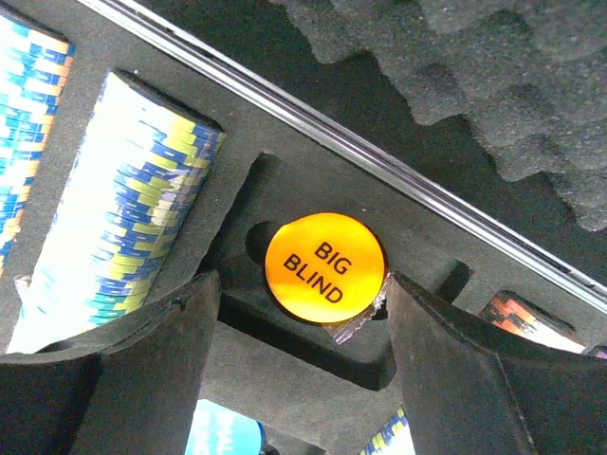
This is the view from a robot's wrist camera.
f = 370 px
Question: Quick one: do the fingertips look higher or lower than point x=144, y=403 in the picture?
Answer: higher

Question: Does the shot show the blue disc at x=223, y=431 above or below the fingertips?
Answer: below

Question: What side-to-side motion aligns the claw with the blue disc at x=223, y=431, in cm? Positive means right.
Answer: -3.8

